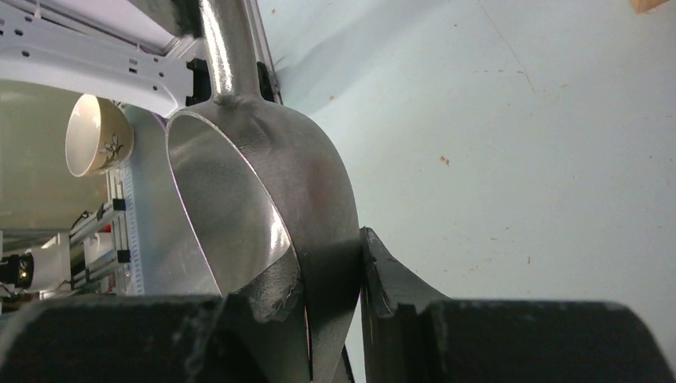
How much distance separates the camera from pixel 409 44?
430mm

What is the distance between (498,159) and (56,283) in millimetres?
1071

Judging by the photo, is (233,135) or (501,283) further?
(501,283)

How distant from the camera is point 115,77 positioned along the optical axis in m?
0.363

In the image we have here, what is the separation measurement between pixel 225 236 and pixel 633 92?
0.365m

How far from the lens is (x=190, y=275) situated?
0.634 m

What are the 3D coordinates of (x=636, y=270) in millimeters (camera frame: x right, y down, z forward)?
(255, 67, 293)

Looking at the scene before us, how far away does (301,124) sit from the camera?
107 mm

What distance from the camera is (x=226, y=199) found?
165 mm

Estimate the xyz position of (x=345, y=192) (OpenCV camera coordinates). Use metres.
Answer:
(0.001, 0.000, 0.110)

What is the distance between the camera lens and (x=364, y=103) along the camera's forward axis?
46.0cm

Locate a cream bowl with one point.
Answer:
(96, 144)

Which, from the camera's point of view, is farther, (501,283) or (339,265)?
(501,283)

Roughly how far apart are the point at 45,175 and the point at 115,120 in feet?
3.886

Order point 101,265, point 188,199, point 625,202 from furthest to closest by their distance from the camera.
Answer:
point 101,265, point 625,202, point 188,199

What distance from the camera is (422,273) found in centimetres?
39.7

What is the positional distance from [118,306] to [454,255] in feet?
1.246

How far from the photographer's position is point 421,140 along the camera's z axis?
41.2cm
